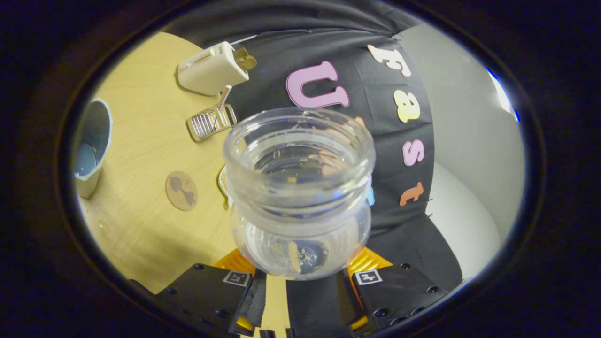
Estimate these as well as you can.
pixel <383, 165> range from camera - 0.873 metres
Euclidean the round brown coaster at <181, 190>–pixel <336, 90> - 0.839 metres
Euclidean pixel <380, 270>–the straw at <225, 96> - 0.379 metres
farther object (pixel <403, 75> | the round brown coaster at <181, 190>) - Pixel <403, 75>
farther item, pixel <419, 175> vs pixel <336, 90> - Pixel <419, 175>
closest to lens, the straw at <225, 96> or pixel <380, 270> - Pixel <380, 270>
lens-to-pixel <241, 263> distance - 0.083 metres
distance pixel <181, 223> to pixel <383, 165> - 1.000 metres
